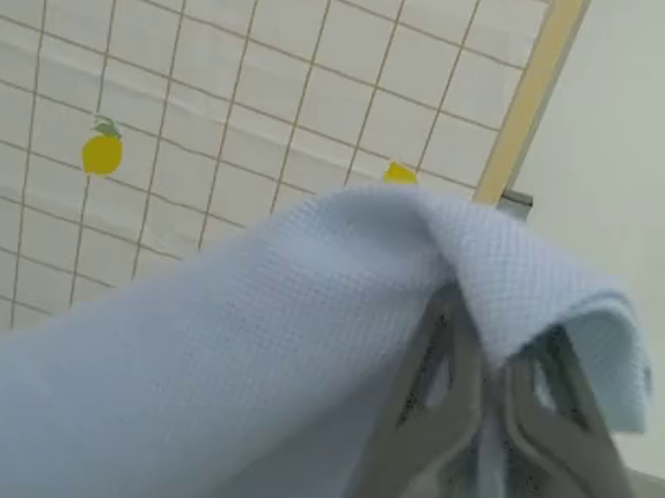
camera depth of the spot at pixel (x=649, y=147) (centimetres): 73.2
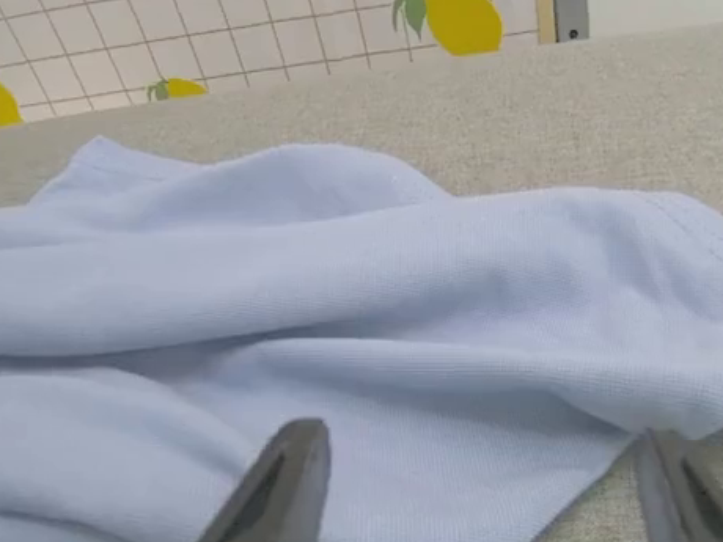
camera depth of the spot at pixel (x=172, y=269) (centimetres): 22.9
